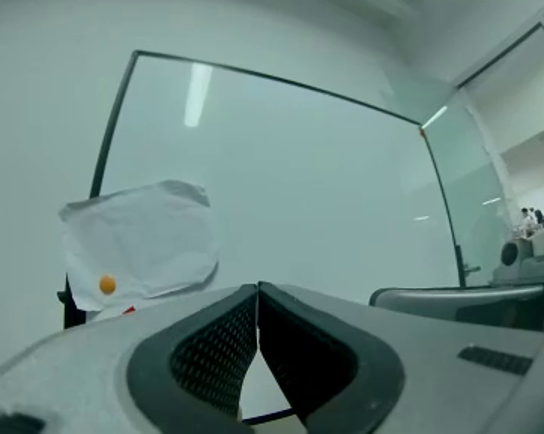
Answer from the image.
1. Please report the distance between the lens and pixel x=89, y=3.
about 70.4 cm
2. I need to know: is pixel x=409, y=44 over 300 cm from the camera?
no
3. Compute the depth of pixel x=253, y=41 in camera coordinates.
about 107.6 cm
4. I want the one farther from the camera, pixel x=335, y=310 or pixel x=51, y=281.
pixel x=51, y=281
